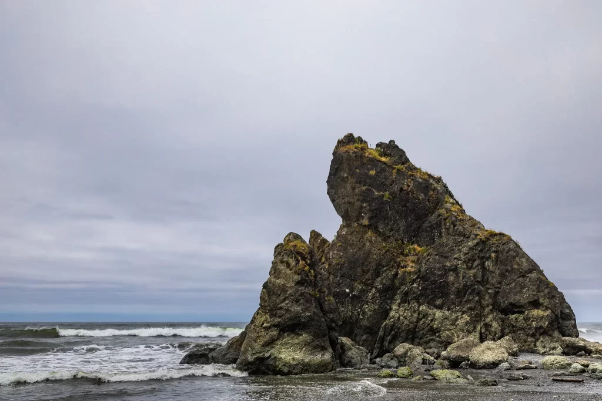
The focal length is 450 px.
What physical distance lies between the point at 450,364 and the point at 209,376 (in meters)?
12.7

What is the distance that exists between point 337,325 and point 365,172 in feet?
49.5

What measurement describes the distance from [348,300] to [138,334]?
5700 centimetres

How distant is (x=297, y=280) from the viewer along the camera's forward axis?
25094 millimetres

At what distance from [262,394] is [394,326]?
55.1ft

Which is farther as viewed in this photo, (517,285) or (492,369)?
(517,285)

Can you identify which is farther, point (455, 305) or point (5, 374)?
point (455, 305)

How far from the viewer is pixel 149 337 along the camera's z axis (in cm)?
6656

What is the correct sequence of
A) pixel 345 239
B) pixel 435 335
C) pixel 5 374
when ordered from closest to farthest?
pixel 5 374
pixel 435 335
pixel 345 239

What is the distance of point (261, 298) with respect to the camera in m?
25.3

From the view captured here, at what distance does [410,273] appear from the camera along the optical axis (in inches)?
1291

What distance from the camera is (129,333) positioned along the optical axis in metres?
79.6

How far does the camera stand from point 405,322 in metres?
31.3

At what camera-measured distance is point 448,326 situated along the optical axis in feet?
99.6

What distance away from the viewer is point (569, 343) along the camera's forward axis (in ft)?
90.8

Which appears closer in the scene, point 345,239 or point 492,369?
point 492,369

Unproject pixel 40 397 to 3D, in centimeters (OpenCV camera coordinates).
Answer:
(-975, 738, 1697)

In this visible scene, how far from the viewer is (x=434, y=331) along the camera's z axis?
30.7 m

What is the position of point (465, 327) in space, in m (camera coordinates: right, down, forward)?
(10.89, 8.46, 30.00)

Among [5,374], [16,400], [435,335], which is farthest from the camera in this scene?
[435,335]

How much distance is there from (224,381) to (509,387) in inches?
466

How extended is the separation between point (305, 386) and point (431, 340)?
14781 millimetres

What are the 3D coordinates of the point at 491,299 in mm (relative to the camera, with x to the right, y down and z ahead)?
(12986, 6784, 30906)
